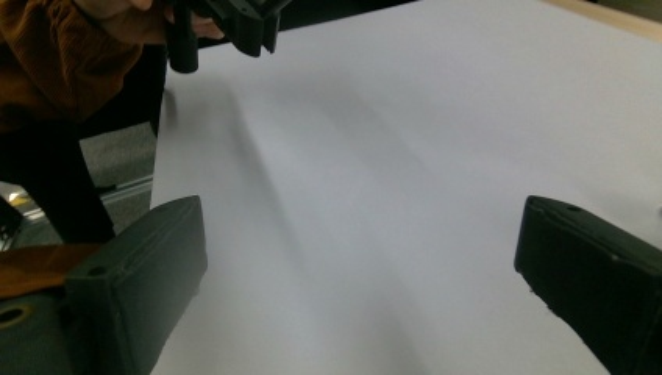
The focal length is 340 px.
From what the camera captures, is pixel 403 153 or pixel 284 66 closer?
pixel 403 153

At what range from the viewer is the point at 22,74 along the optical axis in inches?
11.00

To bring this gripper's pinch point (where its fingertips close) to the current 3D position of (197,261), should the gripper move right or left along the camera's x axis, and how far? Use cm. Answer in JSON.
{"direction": "left", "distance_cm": 3.9}

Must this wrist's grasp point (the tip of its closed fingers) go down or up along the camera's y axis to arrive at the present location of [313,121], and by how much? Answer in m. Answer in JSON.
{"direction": "up", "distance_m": 0.066}

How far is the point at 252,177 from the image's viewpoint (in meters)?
0.265

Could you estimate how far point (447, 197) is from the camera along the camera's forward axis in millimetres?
227

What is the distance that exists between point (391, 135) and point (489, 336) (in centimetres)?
16.9

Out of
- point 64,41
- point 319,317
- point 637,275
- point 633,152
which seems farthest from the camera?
point 64,41

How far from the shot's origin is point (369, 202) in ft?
0.763

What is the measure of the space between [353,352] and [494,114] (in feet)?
0.740

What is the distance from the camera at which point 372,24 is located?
0.464 m

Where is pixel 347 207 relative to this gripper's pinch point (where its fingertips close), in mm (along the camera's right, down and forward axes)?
(3, 8, 119)

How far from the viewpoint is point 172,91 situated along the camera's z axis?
1.283 feet

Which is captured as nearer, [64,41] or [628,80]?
[64,41]

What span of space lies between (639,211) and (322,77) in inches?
11.36

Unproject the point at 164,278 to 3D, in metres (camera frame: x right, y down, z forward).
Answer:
(-0.030, 0.017, 0.062)

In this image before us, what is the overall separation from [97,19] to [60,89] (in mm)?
74

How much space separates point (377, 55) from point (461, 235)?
10.31 inches

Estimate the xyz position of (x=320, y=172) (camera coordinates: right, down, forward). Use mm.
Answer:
(-7, -10, 260)

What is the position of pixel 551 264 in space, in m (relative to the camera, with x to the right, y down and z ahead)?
(0.054, 0.019, 0.082)

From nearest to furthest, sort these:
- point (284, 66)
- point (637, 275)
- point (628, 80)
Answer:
point (637, 275), point (628, 80), point (284, 66)

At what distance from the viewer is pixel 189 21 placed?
24.1 cm

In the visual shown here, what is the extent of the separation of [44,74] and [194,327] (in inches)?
9.98

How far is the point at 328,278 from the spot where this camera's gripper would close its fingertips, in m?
0.095

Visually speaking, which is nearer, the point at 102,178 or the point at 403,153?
the point at 403,153

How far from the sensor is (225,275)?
0.669 feet

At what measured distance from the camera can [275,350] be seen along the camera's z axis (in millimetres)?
169
